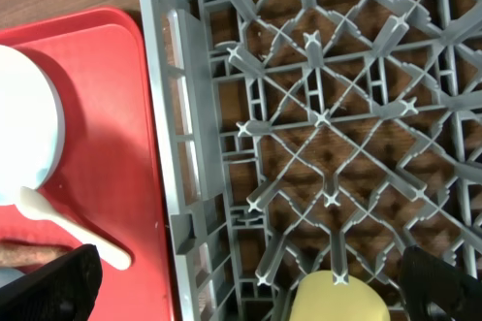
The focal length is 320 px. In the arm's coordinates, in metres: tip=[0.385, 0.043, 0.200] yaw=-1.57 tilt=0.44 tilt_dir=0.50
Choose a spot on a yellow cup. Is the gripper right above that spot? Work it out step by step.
Yellow cup: pixel (340, 302)
Where the gripper would land: (299, 174)
Offset right in the image: about 0.036 m
Offset up in the image: about -0.084 m
Image right, in the arm's axes = (cos(yaw), sin(yaw)) = (cos(-1.57), sin(-1.57)) = (0.001, -1.000)
Image up, in the arm's axes = (-sin(yaw), cos(yaw)) = (1.000, 0.001)
Move = offset right * image right + offset up * image up = 0.036 * (0.001, -1.000) + (-0.084) * (1.000, 0.001) = (-0.084, -0.036) m
New position = tip + move = (0.385, 0.043) + (-0.084, -0.036) = (0.301, 0.007) m
Distance to move = sqrt((-0.084)^2 + (-0.036)^2) = 0.091 m
Lined up (within 0.02 m)? 0.091 >= 0.02, so no
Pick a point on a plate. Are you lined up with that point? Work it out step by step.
Plate: pixel (1, 132)
Where the gripper would land: (299, 174)
Offset right in the image: about -0.358 m
Offset up in the image: about 0.037 m
Image right, in the arm's axes = (cos(yaw), sin(yaw)) = (cos(-1.57), sin(-1.57)) = (0.001, -1.000)
Image up, in the arm's axes = (-sin(yaw), cos(yaw)) = (1.000, 0.001)
Move = offset right * image right + offset up * image up = -0.358 * (0.001, -1.000) + 0.037 * (1.000, 0.001) = (0.037, 0.358) m
New position = tip + move = (0.385, 0.043) + (0.037, 0.358) = (0.422, 0.401) m
Distance to move = sqrt(0.037^2 + 0.358^2) = 0.360 m
Lined up (within 0.02 m)? 0.360 >= 0.02, so no
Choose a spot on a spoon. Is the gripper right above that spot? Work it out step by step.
Spoon: pixel (69, 229)
Where the gripper would land: (299, 174)
Offset right in the image: about -0.253 m
Offset up in the image: about -0.070 m
Image right, in the arm's axes = (cos(yaw), sin(yaw)) = (cos(-1.57), sin(-1.57)) = (0.001, -1.000)
Image up, in the arm's axes = (-sin(yaw), cos(yaw)) = (1.000, 0.001)
Move = offset right * image right + offset up * image up = -0.253 * (0.001, -1.000) + (-0.070) * (1.000, 0.001) = (-0.070, 0.253) m
New position = tip + move = (0.385, 0.043) + (-0.070, 0.253) = (0.315, 0.296) m
Distance to move = sqrt((-0.070)^2 + 0.253^2) = 0.263 m
Lined up (within 0.02 m)? 0.263 >= 0.02, so no
